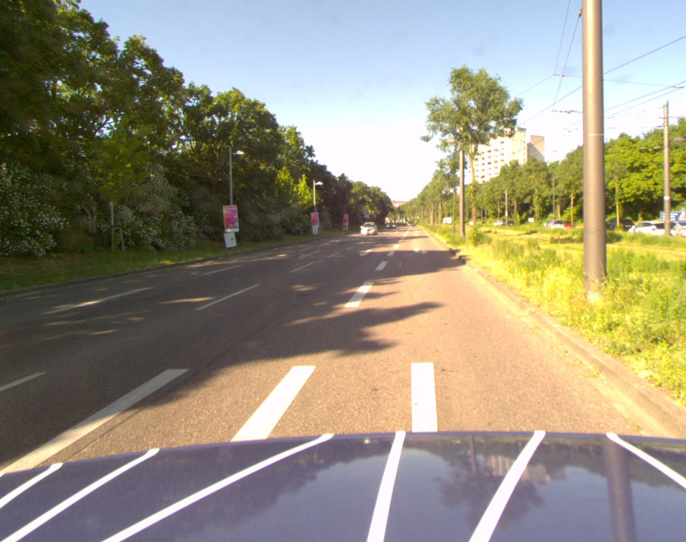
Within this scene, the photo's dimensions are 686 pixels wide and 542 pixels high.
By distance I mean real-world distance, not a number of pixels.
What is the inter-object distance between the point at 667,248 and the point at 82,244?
25481 mm

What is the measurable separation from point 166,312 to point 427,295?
5487mm

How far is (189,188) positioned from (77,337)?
2380 cm

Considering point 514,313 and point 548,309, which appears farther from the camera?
point 514,313

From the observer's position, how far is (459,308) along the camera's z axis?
771 cm

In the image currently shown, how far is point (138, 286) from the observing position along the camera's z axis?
13.5 m

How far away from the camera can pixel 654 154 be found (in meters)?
42.1

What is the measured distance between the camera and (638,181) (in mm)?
40803

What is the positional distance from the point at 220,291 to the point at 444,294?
232 inches

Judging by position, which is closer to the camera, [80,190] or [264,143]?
[80,190]

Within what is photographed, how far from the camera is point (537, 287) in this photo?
25.5ft

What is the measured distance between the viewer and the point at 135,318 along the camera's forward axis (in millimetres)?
8679

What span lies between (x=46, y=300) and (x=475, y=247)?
15.1 meters

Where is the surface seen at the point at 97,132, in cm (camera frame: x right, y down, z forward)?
(-1164, -684, 2138)

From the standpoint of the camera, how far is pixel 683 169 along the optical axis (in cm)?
3962

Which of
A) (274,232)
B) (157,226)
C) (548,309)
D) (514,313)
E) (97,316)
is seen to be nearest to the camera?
(548,309)

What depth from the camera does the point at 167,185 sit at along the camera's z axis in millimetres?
26334

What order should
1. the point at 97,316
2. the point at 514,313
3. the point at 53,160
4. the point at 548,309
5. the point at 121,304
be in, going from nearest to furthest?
the point at 548,309 → the point at 514,313 → the point at 97,316 → the point at 121,304 → the point at 53,160

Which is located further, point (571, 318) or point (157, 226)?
point (157, 226)

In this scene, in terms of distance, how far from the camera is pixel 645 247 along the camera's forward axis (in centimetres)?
1778

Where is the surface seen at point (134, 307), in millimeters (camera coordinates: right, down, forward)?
(-4468, 729, 10058)

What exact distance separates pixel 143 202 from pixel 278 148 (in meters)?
9.99

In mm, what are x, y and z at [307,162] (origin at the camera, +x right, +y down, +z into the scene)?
(-4378, -15268, 57798)
